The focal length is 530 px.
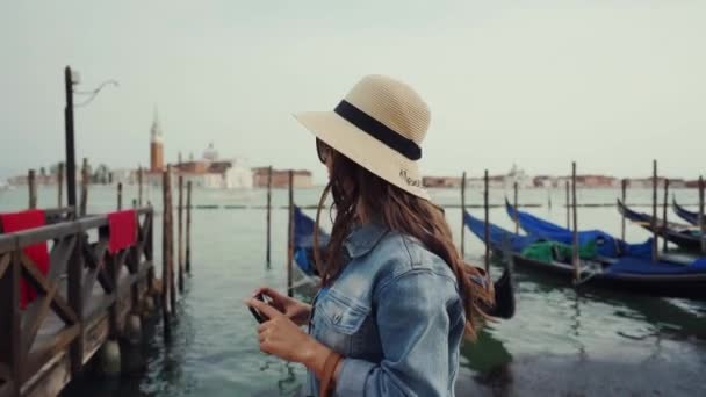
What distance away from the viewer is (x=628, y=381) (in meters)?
5.49

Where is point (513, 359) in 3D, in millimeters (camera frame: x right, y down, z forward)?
(1965, 1965, 6430)

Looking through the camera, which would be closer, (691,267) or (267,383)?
(267,383)

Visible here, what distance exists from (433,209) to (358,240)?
0.18m

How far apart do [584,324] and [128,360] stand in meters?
6.65

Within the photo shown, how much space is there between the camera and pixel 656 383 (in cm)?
544

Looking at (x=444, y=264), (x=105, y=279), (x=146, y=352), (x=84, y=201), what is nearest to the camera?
(x=444, y=264)

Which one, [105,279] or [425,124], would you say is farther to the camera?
[105,279]

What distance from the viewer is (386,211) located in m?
0.96

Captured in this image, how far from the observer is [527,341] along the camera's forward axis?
24.0 feet

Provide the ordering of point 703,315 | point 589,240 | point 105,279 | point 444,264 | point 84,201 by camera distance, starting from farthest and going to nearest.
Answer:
1. point 589,240
2. point 84,201
3. point 703,315
4. point 105,279
5. point 444,264

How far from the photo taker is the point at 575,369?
591 cm

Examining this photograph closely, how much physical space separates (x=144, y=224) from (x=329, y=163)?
701 cm

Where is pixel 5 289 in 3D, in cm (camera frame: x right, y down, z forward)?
(-181, 47, 274)

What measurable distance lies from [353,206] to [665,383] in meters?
5.78

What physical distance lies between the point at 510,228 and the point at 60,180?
2703 centimetres

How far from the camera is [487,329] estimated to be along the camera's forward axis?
7.68m

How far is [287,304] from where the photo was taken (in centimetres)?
126

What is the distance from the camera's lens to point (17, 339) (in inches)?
110

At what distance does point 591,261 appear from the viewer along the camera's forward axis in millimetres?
12266

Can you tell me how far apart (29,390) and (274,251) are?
670 inches

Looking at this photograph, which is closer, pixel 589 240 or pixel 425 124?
pixel 425 124

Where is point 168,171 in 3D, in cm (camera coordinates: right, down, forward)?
(-292, -43, 834)
